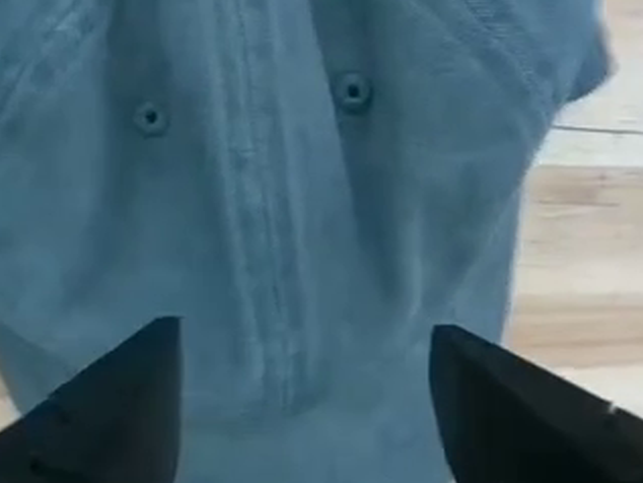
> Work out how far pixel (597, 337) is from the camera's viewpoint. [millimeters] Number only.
260
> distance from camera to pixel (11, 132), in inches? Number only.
5.6
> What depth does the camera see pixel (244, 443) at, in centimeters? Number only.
19.9
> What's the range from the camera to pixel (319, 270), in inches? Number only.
6.7
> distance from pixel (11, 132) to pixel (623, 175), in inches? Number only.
7.7
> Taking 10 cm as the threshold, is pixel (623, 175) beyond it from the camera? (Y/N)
Y
